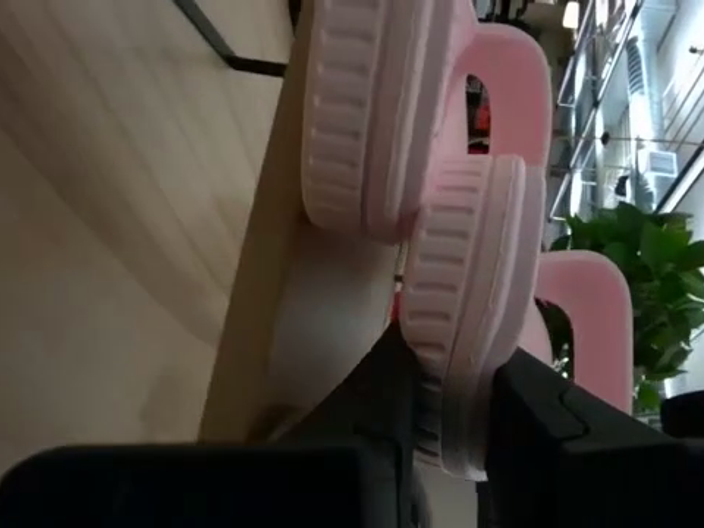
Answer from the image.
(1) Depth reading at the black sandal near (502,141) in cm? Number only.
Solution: Can't see any black sandal.
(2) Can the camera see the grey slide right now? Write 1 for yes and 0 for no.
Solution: 0
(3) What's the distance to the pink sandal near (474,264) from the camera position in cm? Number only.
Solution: 8.5
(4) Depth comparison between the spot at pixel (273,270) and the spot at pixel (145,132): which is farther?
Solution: spot at pixel (145,132)
